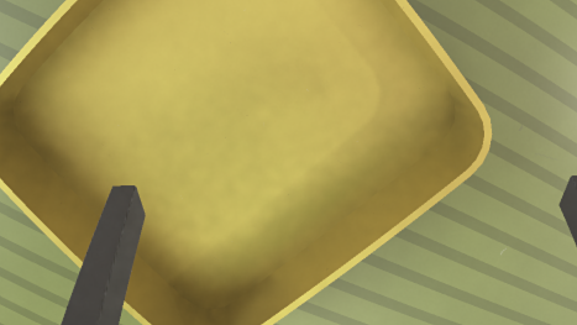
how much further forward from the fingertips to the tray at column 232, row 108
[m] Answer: ~0.050 meters.
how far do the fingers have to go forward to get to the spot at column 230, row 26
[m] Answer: ~0.059 meters.
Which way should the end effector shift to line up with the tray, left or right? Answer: Left.
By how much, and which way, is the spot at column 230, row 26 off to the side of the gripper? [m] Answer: 0.032 meters to the left.
